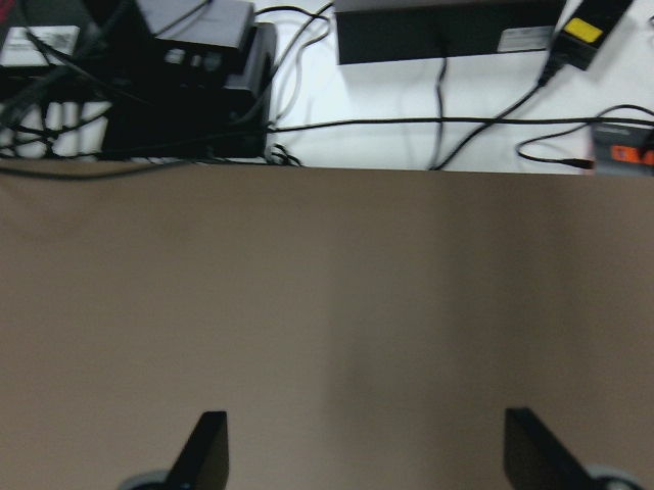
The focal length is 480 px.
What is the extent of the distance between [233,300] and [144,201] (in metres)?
0.112

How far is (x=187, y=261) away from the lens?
350 millimetres

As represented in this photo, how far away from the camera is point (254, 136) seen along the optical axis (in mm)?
472

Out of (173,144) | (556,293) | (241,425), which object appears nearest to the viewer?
(241,425)

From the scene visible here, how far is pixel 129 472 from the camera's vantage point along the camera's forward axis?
0.280 meters

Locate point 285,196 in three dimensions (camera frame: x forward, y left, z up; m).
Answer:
(0.385, 0.034, 0.042)

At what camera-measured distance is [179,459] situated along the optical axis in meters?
0.111

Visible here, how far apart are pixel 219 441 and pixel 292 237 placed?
250 millimetres

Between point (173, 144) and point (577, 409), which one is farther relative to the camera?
point (173, 144)

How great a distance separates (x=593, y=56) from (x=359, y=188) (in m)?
0.287

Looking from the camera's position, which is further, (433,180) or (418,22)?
(418,22)

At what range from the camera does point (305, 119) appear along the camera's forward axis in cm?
49.0

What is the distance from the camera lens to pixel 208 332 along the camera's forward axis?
32.6 cm

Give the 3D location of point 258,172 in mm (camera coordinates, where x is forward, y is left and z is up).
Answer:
(394, 58, 63)

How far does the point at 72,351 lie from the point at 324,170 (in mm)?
229

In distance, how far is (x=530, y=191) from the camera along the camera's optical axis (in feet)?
1.293

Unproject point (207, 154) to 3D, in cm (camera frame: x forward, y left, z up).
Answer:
(46.9, 11.8, 9.2)

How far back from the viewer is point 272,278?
1.145ft

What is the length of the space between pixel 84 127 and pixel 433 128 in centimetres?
35.7

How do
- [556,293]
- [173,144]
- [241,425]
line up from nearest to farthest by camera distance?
1. [241,425]
2. [556,293]
3. [173,144]

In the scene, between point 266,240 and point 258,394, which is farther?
point 266,240

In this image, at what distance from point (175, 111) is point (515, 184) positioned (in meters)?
0.322

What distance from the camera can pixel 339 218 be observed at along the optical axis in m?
0.379
